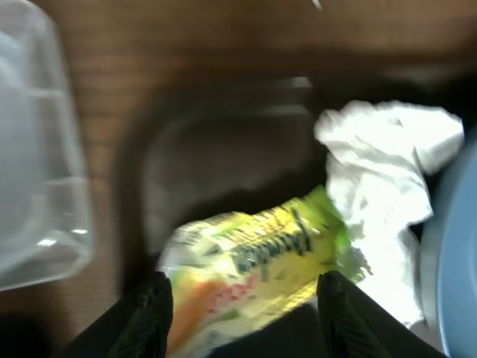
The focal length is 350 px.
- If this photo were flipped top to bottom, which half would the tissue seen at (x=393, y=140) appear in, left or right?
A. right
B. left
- A
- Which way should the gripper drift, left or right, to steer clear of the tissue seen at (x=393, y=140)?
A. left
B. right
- A
